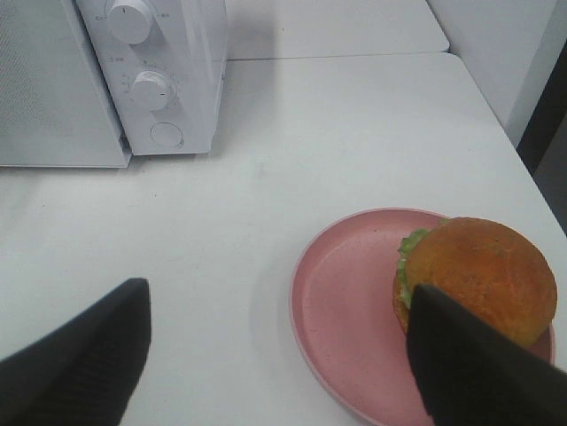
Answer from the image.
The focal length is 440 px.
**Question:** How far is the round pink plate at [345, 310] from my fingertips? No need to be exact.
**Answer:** 11 inches.

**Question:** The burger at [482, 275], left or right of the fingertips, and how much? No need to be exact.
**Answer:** Right 5 inches.

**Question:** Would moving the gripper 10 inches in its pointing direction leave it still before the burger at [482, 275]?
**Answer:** No.

